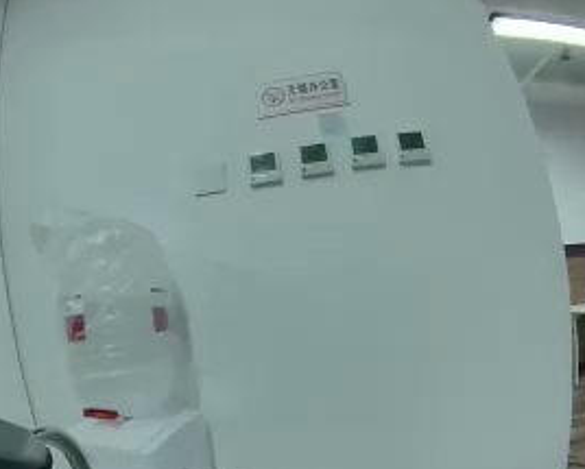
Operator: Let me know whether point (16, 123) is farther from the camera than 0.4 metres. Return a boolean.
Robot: true
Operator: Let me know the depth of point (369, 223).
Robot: ~80 centimetres
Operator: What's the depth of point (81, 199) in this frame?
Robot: ~86 centimetres
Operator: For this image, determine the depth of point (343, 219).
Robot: ~80 centimetres
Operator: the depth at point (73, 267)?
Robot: ~56 centimetres
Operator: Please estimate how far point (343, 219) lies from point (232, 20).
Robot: ~69 centimetres
